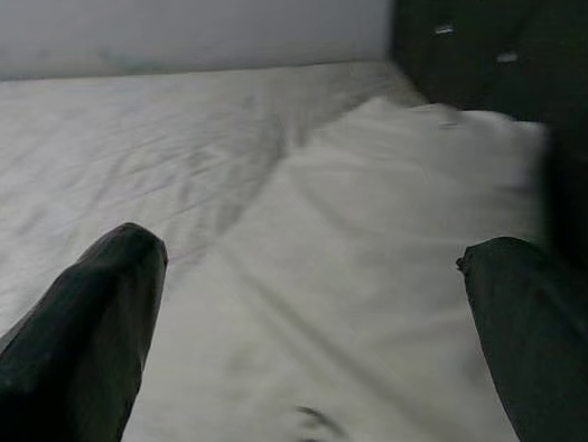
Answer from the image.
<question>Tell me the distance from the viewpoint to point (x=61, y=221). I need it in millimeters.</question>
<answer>703 millimeters</answer>
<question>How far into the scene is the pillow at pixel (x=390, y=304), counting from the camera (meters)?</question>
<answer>0.321 meters</answer>
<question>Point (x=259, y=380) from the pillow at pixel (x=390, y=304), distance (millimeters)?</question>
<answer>105 millimeters</answer>
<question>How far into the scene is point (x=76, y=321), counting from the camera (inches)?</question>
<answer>2.4 inches</answer>
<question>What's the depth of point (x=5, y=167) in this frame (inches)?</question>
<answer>34.3 inches</answer>
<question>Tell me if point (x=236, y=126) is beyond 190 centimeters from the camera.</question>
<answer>No</answer>
